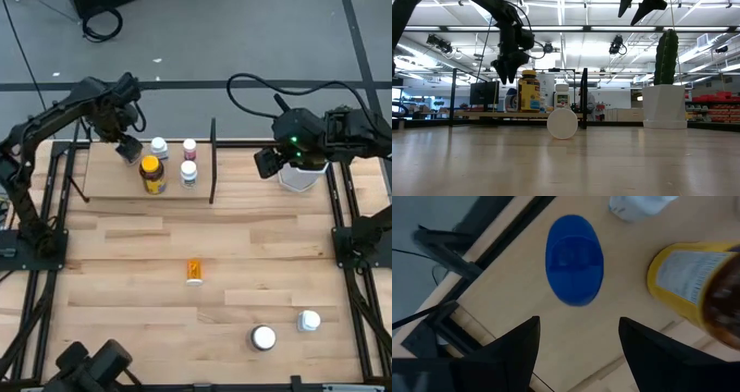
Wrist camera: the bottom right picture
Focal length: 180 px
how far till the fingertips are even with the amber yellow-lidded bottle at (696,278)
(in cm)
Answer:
1.9 cm
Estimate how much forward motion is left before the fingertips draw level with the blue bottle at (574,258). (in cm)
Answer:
1.7 cm
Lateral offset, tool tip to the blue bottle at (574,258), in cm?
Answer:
0.6 cm left
